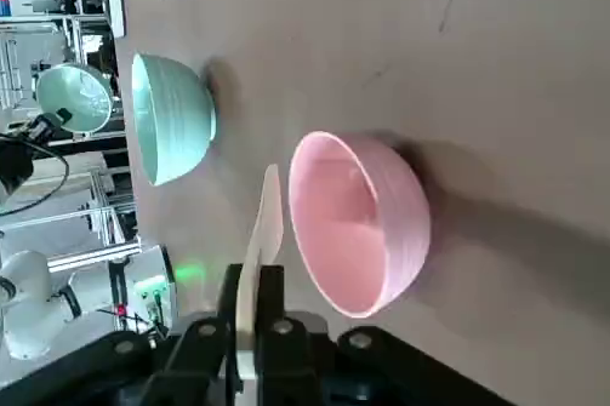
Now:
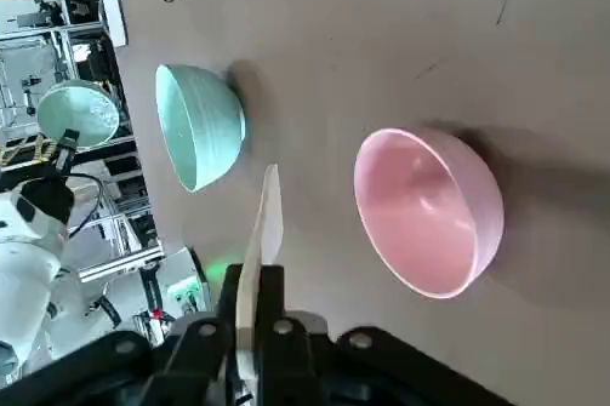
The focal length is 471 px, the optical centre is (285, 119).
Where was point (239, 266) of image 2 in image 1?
on the gripper
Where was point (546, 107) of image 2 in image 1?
[478, 124]
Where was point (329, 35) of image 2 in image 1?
[291, 36]
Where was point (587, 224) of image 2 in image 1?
[509, 255]
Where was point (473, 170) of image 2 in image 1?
[397, 184]
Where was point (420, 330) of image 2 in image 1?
hidden
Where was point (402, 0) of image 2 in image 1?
[356, 2]
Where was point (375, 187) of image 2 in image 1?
[310, 195]
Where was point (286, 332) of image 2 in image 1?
on the gripper
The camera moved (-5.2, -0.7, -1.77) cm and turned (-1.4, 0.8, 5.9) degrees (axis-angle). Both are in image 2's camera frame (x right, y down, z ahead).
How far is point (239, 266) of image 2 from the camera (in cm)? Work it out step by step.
Same point in image 1: it moves with the camera, so can't triangulate
Estimated depth ≈ 14.7 cm
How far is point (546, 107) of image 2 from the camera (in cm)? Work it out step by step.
Same point in image 1: (478, 124)
Lens distortion: small
Corrected for the turn = (478, 124) rotated by (1.4, -0.8, -5.9) degrees = (469, 93)
Shift in x = 469 − 546 = -77 px
Pixels from centre = 469 − 285 = 184 px
Depth = (focal length × move right − pixels from centre × move ahead) / shift = (471 × (-5.2) − 184 × (-1.77)) / (-77) = (-2449.2 − (-325.68)) / (-77) = -2123.52 / (-77) = 27.6 cm
